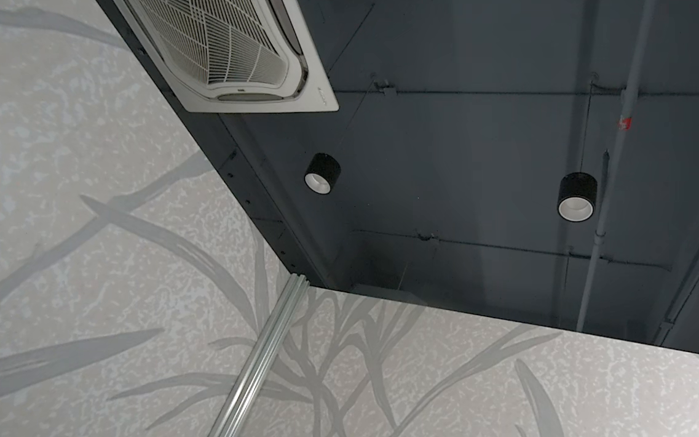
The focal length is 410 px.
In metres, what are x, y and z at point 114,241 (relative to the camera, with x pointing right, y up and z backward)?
(-0.289, -0.033, -0.598)

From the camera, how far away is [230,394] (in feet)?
2.549

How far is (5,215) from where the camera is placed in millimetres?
504

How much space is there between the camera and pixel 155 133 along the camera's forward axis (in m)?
0.635

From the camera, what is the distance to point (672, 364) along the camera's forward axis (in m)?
0.559

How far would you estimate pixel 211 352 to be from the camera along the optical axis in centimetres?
74.1

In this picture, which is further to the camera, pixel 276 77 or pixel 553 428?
pixel 276 77

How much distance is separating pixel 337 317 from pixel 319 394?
0.148 metres

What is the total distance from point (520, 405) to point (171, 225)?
0.594 m

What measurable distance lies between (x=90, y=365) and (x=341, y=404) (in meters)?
0.365

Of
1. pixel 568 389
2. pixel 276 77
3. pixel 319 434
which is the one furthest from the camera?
pixel 276 77

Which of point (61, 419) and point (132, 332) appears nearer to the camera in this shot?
point (61, 419)

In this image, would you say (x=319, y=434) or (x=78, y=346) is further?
(x=319, y=434)

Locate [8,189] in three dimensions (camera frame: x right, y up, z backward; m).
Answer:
(-0.335, 0.022, -0.504)

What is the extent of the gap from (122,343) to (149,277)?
0.288ft

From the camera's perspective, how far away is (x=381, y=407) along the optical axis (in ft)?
2.280

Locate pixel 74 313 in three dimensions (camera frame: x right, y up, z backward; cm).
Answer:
(-32.0, -11.1, -56.1)

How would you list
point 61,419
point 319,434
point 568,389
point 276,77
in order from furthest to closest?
point 276,77 → point 319,434 → point 568,389 → point 61,419

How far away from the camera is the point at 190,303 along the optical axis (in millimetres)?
700

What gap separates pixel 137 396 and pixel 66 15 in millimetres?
444

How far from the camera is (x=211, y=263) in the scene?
73.0 centimetres

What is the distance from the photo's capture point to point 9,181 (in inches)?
19.89

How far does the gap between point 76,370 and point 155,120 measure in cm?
31.2
